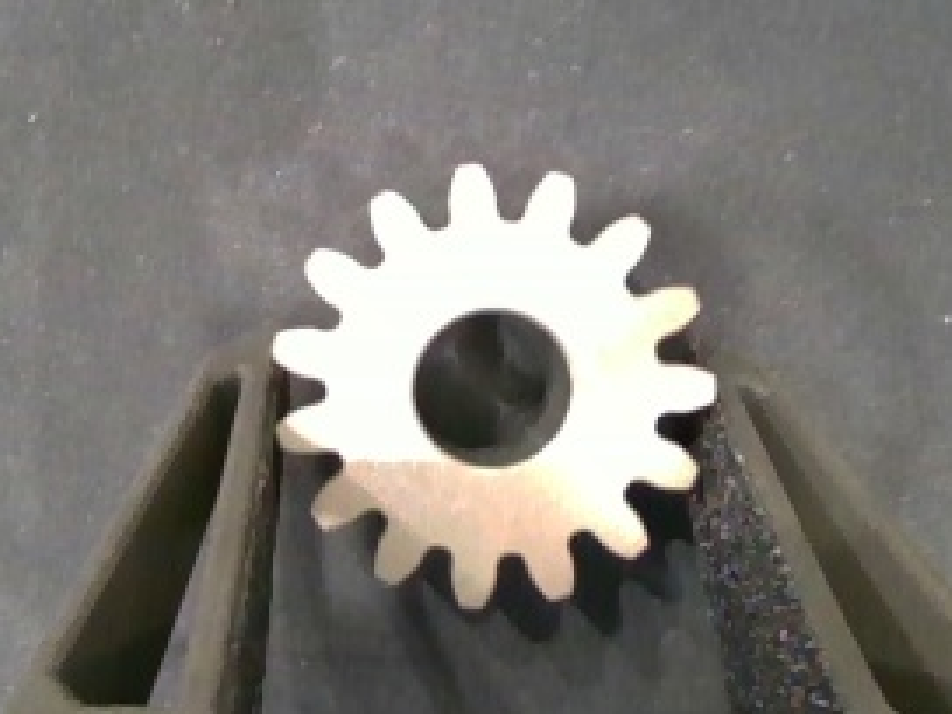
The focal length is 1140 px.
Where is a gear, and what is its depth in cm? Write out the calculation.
Position in the image: (481, 505)
Edge pixels: (371, 220), (609, 549)
Size in the image = sqrt((609 - 371)**2 + (549 - 220)**2) = 406 px
Actual size ~ 3.8 cm
Depth = focal length * actual size / size in the image = 1140 * 3.8 / 406 = 10.7 cm
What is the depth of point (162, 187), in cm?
13.5
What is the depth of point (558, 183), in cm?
10.8
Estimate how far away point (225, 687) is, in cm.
7.9
